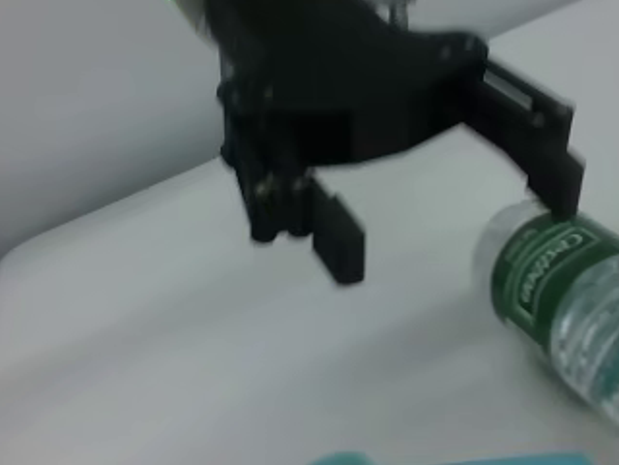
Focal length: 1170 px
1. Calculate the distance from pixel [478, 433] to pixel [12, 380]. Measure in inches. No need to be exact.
~12 inches.
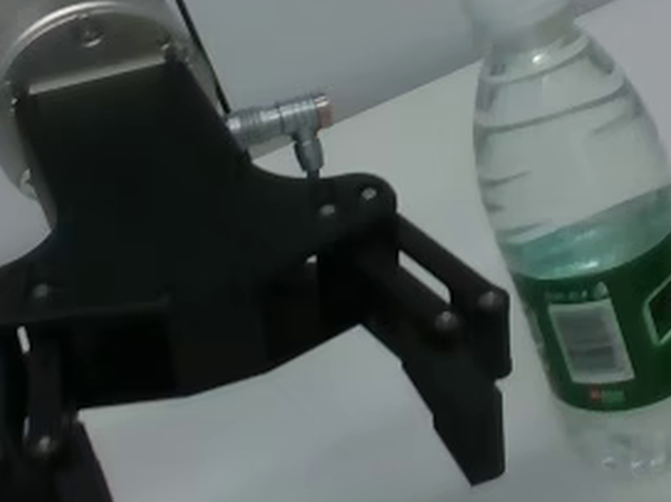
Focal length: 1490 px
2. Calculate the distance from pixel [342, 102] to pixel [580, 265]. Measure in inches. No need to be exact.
~18 inches.
